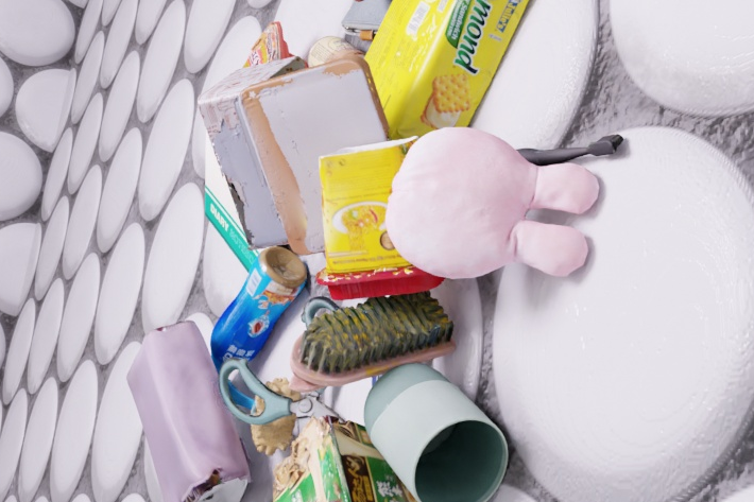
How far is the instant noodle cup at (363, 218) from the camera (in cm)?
85.3
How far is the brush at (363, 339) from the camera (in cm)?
83.1
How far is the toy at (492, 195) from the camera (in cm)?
75.9
